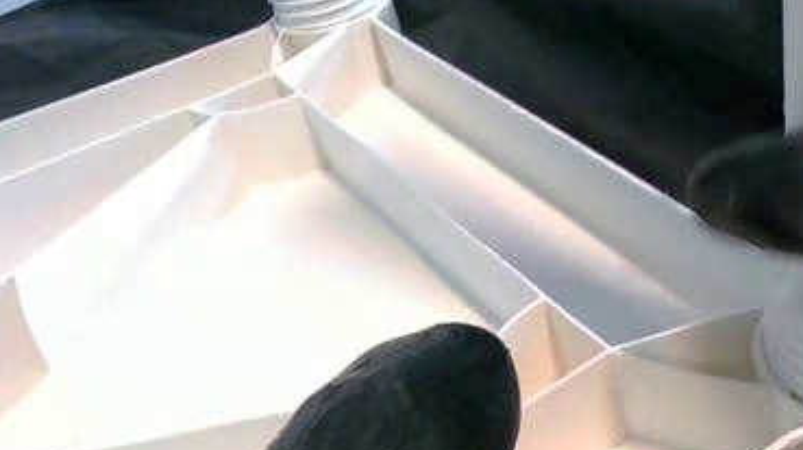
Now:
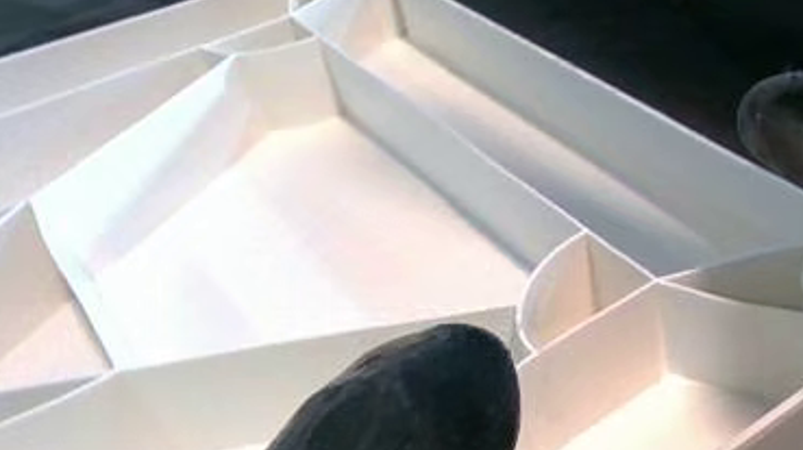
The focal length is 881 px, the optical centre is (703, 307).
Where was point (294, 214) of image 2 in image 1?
[275, 274]
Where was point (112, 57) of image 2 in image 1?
[98, 119]
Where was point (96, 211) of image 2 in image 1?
[82, 278]
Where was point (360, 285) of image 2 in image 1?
[337, 348]
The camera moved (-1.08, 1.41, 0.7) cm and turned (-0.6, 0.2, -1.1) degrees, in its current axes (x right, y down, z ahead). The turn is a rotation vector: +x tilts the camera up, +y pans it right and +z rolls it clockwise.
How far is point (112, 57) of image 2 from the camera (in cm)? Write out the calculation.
Same point in image 1: (98, 119)
Lens distortion: too large to triangulate
Estimated depth ≈ 33.2 cm
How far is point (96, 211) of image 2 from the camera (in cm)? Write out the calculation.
Same point in image 1: (82, 278)
Lens distortion: too large to triangulate
Estimated depth ≈ 27.5 cm
